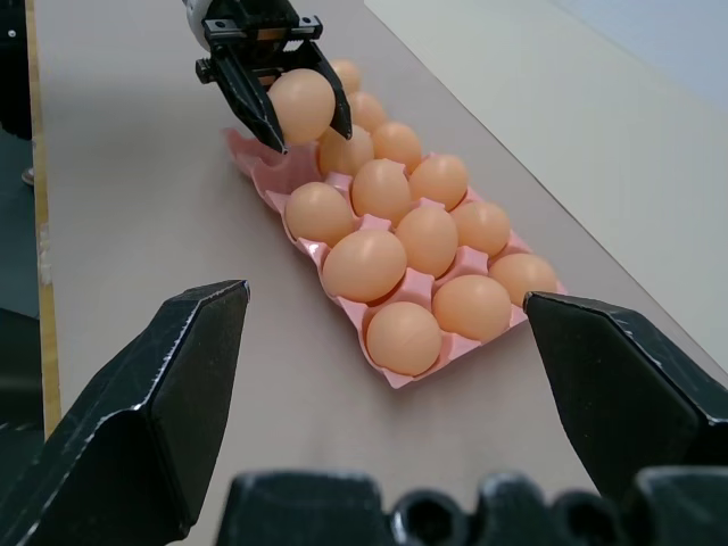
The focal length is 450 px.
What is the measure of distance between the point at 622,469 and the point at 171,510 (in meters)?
0.069

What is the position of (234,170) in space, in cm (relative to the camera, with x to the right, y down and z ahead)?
(-9.5, -7.9, 34.7)

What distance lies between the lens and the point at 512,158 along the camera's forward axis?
42.7 cm

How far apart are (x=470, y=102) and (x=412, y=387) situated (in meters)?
0.355

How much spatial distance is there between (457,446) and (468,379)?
0.136ft

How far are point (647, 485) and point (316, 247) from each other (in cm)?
22.2

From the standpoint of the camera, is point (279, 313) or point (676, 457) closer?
point (676, 457)

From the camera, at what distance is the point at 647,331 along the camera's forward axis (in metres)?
0.070

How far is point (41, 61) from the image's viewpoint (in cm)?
41.4

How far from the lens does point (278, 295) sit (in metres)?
0.275

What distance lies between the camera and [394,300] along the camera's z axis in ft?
0.835

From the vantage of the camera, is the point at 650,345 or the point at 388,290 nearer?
the point at 650,345

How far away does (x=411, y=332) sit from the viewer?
22.3 centimetres

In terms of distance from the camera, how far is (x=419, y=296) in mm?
254

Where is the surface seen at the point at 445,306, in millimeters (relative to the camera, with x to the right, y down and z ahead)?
(48, 19, 247)

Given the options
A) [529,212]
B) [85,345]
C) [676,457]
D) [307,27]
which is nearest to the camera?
[676,457]

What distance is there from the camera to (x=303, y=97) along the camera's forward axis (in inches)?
10.39

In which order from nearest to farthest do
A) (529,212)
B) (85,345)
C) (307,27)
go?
1. (85,345)
2. (307,27)
3. (529,212)

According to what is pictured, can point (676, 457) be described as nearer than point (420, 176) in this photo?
Yes

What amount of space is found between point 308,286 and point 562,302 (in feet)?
0.686

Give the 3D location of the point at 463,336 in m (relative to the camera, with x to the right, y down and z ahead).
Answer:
(0.057, 0.035, 0.245)

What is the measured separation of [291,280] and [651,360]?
0.774 feet

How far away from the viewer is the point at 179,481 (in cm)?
6.3
